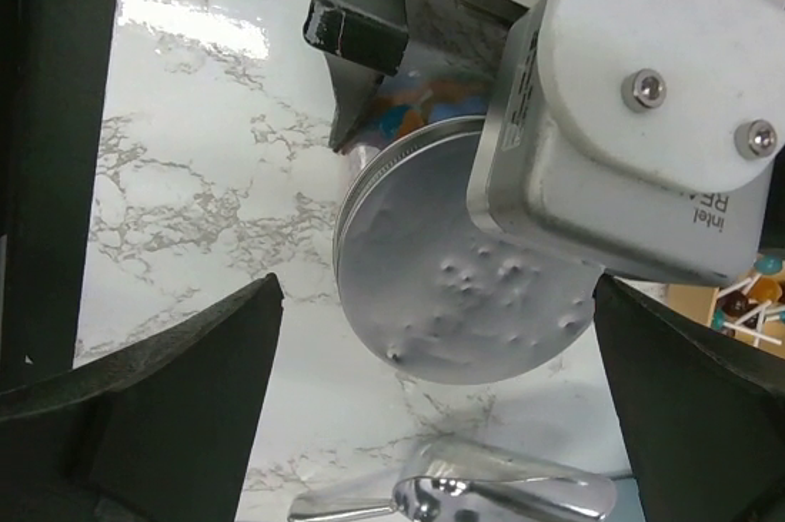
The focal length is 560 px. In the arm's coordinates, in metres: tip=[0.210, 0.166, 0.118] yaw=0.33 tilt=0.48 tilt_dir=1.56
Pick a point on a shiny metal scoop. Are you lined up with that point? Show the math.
Shiny metal scoop: at (468, 491)
Where the gripper would land: (428, 278)
Offset right in the image ≈ 0.029 m
Offset up in the image ≈ -0.165 m
Image right, in the arm's axes = (cos(yaw), sin(yaw)) = (cos(0.33), sin(0.33)) = (0.946, 0.324)
Image up, in the arm's axes = (-sin(yaw), cos(yaw)) = (-0.324, 0.946)
Move = offset right × image right + offset up × image up = 0.029 × (0.946, 0.324) + (-0.165) × (-0.324, 0.946) = (0.081, -0.147) m
New position = tip + move = (0.210, 0.166) + (0.081, -0.147) = (0.291, 0.019) m
Distance to move = √(0.081² + (-0.147)²) = 0.168 m
Lined up (within 0.02 m)? 0.168 ≥ 0.02, so no
